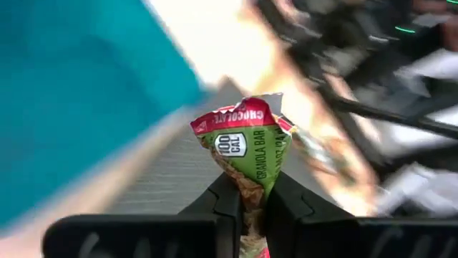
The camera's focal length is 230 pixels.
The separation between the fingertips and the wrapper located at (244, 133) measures 41 mm.
